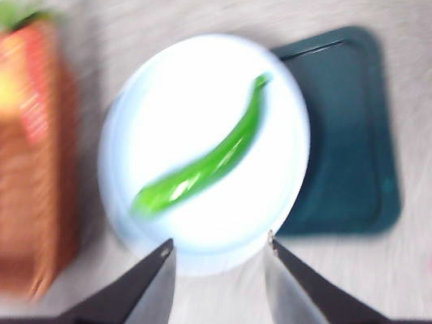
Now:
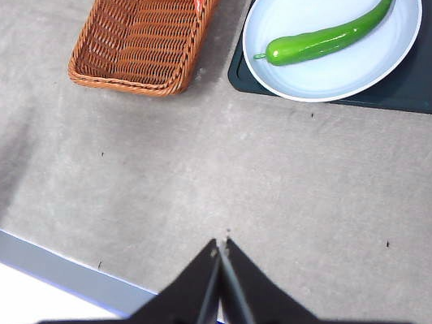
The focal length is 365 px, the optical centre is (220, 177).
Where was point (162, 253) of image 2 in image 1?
out of view
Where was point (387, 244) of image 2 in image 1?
out of view
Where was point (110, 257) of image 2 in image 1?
out of view
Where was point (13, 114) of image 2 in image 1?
out of view
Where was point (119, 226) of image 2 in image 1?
out of view
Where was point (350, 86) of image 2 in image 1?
[253, 224]
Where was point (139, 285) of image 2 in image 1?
out of view
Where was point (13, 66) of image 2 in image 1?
out of view
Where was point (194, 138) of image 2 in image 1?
out of view
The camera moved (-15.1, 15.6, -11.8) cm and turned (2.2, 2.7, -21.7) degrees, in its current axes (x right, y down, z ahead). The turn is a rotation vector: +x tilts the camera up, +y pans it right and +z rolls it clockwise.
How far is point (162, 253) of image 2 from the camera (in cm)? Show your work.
Match in image 1: out of view, so can't triangulate
Depth by eye: about 45.5 cm
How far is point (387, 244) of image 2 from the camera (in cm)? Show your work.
Match in image 1: out of view, so can't triangulate
Depth by eye: about 36.5 cm
